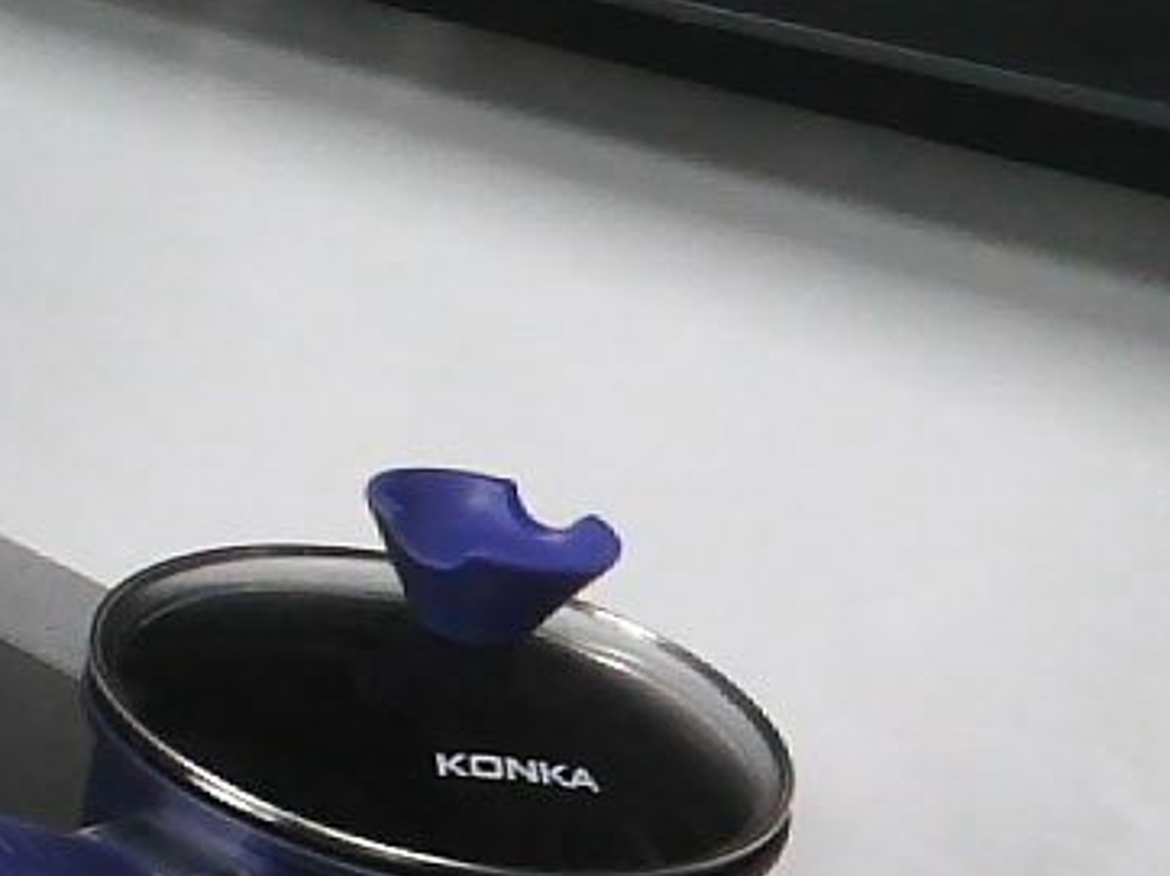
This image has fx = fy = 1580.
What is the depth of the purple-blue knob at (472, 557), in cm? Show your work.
Real size ≈ 5.2 cm
Edges: (392, 557), (615, 557)
Size in the image = 615 − 392 = 223 px
Distance from the camera = focal length × real size ÷ size in the image = 1580 × 5.2 ÷ 223 = 36.8 cm
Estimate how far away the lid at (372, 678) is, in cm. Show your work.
Real size ≈ 16.7 cm
Edges: (110, 597), (785, 808)
Size in the image = √((785 − 110)² + (808 − 597)²) = 707 px
Distance from the camera = focal length × real size ÷ size in the image = 1580 × 16.7 ÷ 707 = 37.3 cm
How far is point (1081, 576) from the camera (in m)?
0.551
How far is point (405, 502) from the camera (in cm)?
37.3
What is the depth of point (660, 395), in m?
0.626
